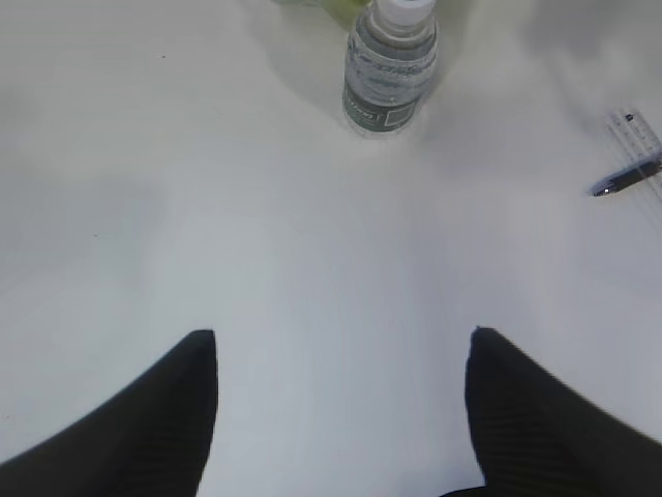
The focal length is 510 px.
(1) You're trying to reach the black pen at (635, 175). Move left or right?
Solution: right
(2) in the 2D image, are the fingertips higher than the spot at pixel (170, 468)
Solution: yes
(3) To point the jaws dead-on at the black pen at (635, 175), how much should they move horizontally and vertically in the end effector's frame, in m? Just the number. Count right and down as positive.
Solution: (0.247, 0.036)
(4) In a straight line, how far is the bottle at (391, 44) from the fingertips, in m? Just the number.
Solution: 0.228
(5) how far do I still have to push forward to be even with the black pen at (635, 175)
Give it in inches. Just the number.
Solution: 12.4
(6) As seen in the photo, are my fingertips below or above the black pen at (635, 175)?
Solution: below
